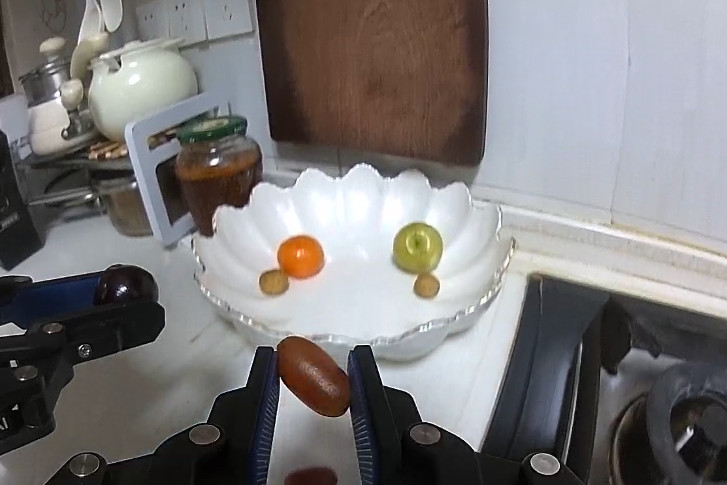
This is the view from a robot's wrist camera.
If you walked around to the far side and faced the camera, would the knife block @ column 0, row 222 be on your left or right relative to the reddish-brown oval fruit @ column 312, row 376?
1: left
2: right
2
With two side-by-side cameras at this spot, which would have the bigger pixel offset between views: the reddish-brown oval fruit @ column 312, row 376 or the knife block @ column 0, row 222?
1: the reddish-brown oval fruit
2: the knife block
1
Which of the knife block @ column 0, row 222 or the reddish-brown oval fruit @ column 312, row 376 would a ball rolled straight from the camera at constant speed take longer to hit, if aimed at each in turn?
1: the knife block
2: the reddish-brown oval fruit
1
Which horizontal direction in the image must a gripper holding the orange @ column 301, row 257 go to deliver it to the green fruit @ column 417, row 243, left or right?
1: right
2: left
1
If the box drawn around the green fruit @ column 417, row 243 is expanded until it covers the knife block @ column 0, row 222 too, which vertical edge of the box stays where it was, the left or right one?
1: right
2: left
1
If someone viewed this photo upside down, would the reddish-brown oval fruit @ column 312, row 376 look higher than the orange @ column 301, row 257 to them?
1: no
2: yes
2
